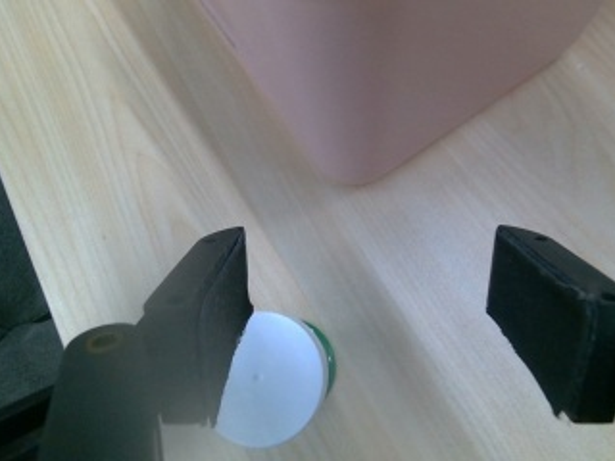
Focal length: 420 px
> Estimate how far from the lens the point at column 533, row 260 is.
roughly 81 mm
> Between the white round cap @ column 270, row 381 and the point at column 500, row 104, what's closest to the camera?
the white round cap @ column 270, row 381
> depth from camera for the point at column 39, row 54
roughly 245 mm
